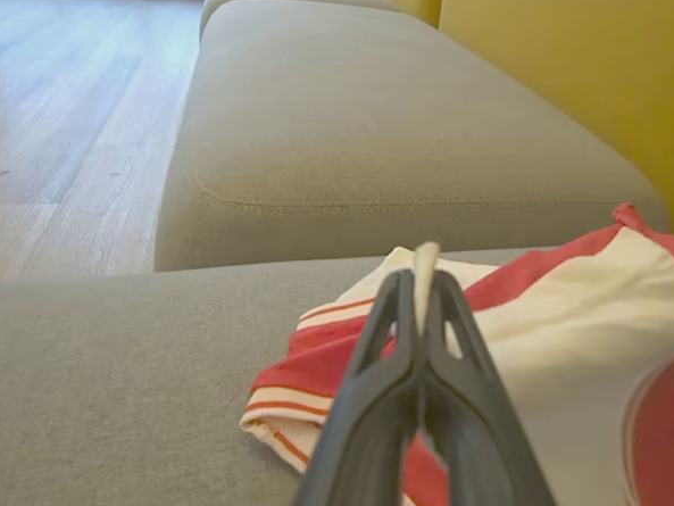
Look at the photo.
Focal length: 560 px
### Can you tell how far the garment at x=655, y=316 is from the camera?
About 148 millimeters

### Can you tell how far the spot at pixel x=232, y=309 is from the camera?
About 320 millimeters

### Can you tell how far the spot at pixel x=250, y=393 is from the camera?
About 242 millimeters

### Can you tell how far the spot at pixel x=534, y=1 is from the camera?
About 971 millimeters

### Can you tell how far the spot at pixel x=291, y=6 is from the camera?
About 1321 millimeters

